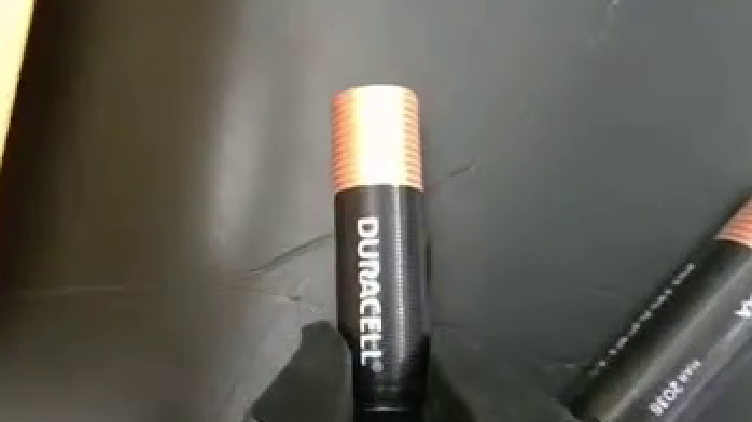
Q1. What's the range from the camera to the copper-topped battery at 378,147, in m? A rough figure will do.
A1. 0.11 m

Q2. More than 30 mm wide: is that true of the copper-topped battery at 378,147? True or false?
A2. false

